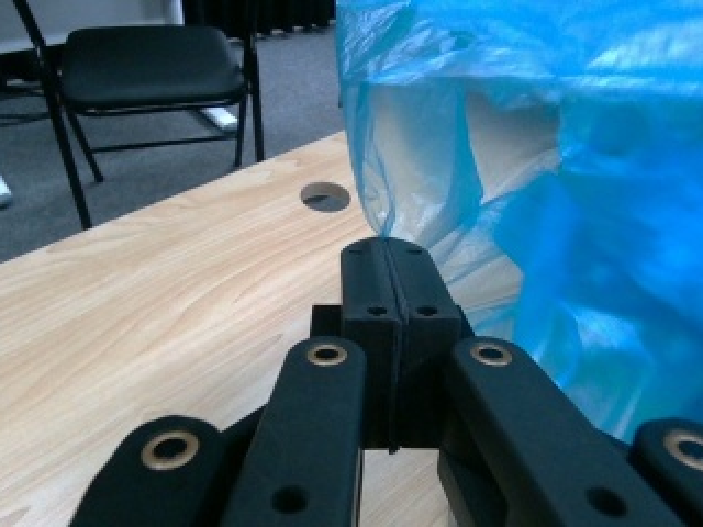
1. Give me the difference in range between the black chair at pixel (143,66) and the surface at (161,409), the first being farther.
From the camera, the black chair at pixel (143,66) is more distant than the surface at (161,409) by 70.7 centimetres.
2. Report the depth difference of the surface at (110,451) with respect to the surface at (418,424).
Seen from the camera, the surface at (110,451) lies further off than the surface at (418,424) by about 18.8 centimetres.
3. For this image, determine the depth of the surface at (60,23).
The distance from the camera to the surface at (60,23) is 143.0 centimetres.
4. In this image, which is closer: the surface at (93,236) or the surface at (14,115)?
Comparing how far the surface at (93,236) and the surface at (14,115) are from the camera, the nearer is the surface at (93,236).
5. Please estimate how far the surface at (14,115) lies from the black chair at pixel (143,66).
The segment joining the surface at (14,115) and the black chair at pixel (143,66) has a length of 89.9 centimetres.
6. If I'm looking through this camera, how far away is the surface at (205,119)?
The camera is separated from the surface at (205,119) by 166.2 centimetres.
